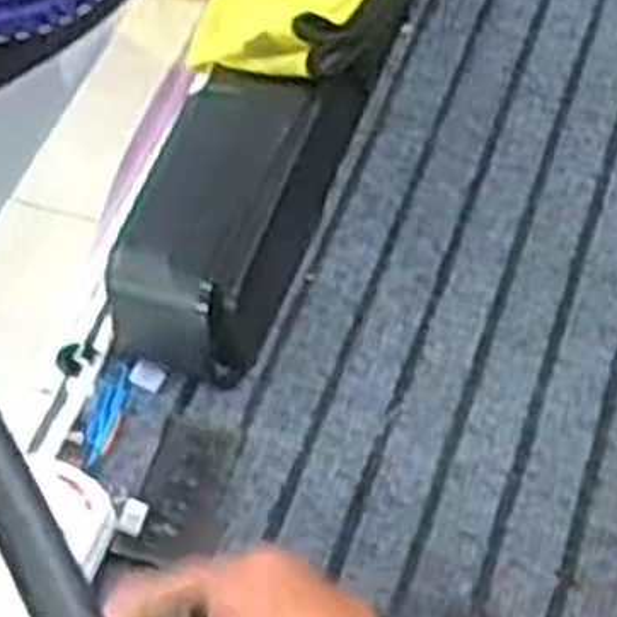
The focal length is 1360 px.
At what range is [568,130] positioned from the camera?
83.0cm

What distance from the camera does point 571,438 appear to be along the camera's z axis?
70.0 cm

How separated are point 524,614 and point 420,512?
0.071 metres

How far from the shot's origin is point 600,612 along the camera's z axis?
64.5 cm

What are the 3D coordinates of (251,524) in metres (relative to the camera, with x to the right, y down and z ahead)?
(-0.028, 0.106, 0.676)

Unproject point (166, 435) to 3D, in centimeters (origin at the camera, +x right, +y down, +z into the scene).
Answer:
(-7.3, 6.5, 70.8)

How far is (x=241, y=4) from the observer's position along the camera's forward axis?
77.5 cm

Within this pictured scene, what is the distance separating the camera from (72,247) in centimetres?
79.2

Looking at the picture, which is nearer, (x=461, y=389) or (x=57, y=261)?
(x=461, y=389)

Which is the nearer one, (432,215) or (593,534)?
(593,534)

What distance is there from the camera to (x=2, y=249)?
802 mm

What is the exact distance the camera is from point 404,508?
68.1 cm

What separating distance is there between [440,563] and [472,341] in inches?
5.16

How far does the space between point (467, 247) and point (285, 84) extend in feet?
0.457

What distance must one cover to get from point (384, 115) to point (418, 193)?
6.4 centimetres

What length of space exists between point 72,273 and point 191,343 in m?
0.126

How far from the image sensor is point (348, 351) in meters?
0.742

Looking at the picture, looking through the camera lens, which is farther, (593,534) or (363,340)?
(363,340)

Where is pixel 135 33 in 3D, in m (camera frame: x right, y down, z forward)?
(-0.101, -0.161, 0.791)

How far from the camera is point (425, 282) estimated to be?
76.7 cm

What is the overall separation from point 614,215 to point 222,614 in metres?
0.405
